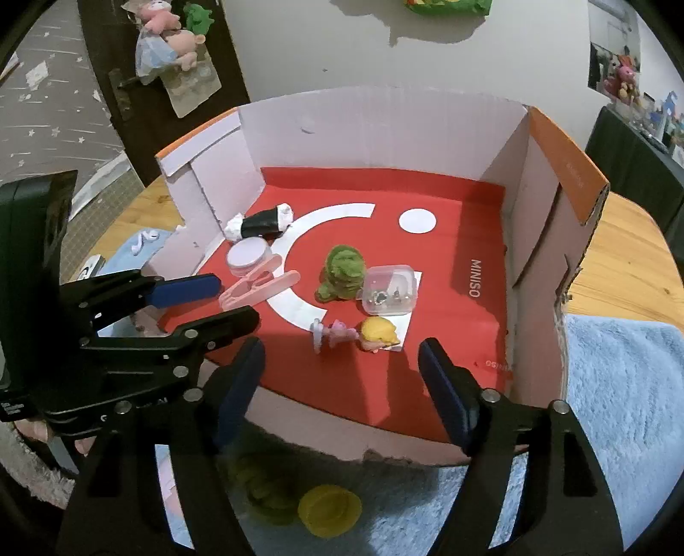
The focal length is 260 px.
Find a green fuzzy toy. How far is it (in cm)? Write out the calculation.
Location: (345, 267)
Edges: (335, 299), (351, 246)
Size in pixels = sqrt((351 - 335)^2 + (299 - 246)^2) = 55 px
Physical size ≈ 3.6 cm
Depth = focal length * physical size / size in pixels = 260 * 3.6 / 55 = 17.0 cm
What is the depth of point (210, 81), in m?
0.982
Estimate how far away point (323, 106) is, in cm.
20.7
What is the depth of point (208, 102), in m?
1.043
